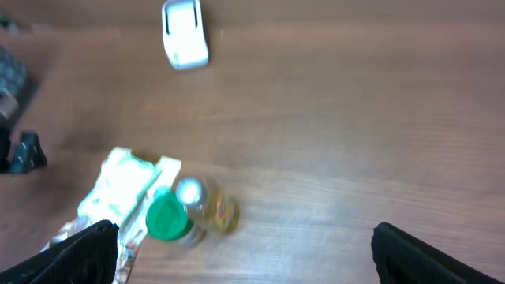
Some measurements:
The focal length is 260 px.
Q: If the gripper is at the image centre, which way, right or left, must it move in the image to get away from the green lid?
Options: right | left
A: right
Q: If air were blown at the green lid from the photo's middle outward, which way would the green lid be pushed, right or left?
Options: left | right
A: left
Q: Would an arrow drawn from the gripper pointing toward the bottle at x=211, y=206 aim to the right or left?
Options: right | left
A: left
